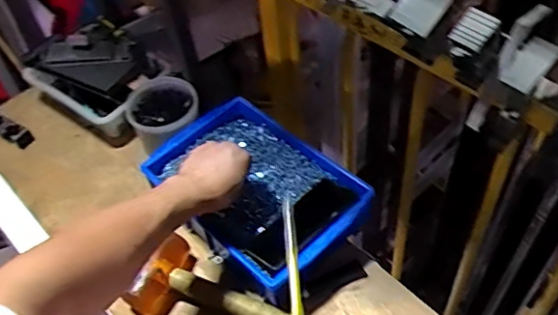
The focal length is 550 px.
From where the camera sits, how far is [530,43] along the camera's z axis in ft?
1.815

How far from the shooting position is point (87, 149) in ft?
3.328

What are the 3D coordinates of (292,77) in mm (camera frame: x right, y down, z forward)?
(29, -162, 1121)

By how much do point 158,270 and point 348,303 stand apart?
26.7 centimetres

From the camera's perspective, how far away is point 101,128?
101.0 centimetres

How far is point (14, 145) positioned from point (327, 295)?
668mm

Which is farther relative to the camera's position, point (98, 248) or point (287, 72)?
point (287, 72)

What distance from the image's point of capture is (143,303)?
2.521ft

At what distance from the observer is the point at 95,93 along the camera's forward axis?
1008 mm

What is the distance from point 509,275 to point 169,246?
2.285 ft

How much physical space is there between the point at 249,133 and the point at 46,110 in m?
0.440

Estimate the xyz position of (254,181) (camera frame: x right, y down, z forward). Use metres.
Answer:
(-0.037, 0.036, 0.826)

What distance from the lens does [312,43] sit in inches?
49.72

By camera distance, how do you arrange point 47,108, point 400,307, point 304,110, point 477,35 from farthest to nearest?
point 304,110
point 47,108
point 400,307
point 477,35

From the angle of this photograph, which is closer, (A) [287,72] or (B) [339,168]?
(B) [339,168]

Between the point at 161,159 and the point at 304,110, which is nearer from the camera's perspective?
the point at 161,159

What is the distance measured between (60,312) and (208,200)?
24.2 cm

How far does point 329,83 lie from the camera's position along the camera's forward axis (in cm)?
114.3

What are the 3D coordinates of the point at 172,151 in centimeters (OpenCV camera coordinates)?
(-17.0, -1.0, 87.4)

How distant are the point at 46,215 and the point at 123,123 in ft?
0.685

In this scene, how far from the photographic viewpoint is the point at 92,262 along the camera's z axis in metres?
0.525

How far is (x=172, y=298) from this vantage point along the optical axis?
0.777 m

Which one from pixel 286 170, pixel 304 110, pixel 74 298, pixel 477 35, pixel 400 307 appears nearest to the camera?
pixel 74 298
